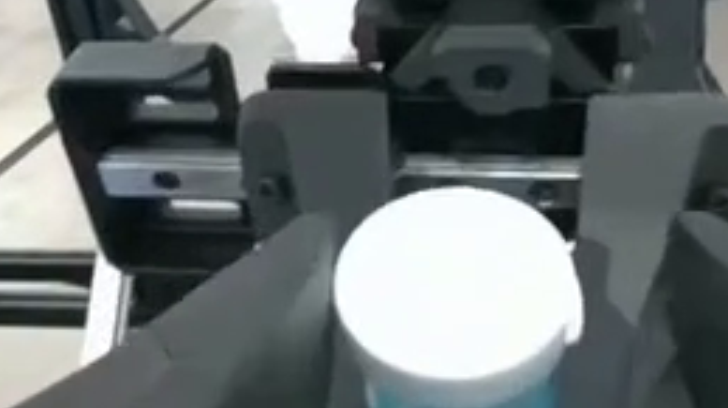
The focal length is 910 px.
Input: In this picture, how far from the camera is the spot at pixel x=408, y=223?
Output: 10.7 cm, roughly.
Input: Camera distance of the spot at pixel x=43, y=313?
Output: Looks like 71.0 cm.
Input: What's the z-distance of the spot at pixel x=313, y=403 from the camera?
Output: Roughly 9.3 cm from the viewpoint.
